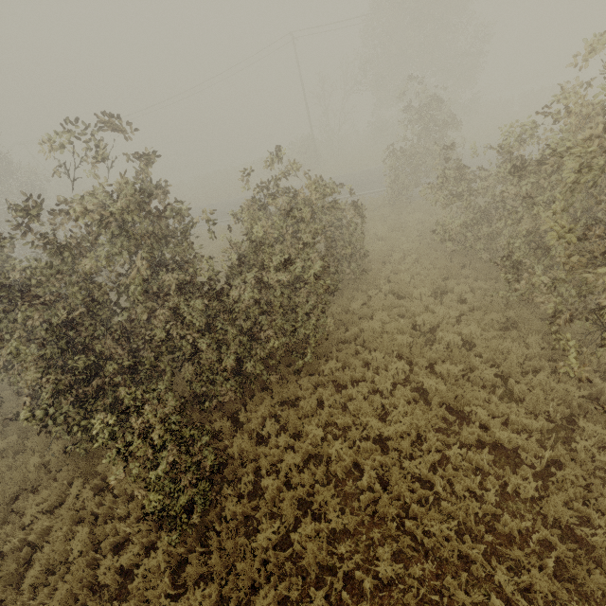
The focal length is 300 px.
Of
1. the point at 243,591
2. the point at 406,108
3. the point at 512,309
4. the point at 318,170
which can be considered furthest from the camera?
the point at 318,170

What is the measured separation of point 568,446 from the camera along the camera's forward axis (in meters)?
6.11

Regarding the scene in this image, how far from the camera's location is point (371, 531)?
580 centimetres

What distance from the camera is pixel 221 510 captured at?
6688 mm

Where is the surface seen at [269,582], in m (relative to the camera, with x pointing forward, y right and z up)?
(5.57, -0.62, -5.15)

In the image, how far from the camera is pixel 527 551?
4883 millimetres

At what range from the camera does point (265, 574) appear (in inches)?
219

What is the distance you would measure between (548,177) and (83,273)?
11165 mm

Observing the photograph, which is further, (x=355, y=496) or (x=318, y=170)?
(x=318, y=170)

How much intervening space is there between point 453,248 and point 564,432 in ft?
23.0

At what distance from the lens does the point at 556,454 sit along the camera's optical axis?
591 cm

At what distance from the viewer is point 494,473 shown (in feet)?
19.9

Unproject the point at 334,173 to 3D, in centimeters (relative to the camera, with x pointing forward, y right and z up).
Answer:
(3022, 316, 1289)

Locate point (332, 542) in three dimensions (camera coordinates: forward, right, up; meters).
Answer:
(5.82, 0.57, -4.59)

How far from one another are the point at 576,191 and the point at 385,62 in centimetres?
3036

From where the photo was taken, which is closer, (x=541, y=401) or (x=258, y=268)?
(x=541, y=401)

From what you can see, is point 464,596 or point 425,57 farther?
point 425,57

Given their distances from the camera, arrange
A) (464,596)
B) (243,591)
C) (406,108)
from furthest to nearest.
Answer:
(406,108) > (243,591) > (464,596)

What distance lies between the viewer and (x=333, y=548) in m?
5.45

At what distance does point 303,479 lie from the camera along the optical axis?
6613 millimetres

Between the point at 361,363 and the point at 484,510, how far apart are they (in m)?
4.34
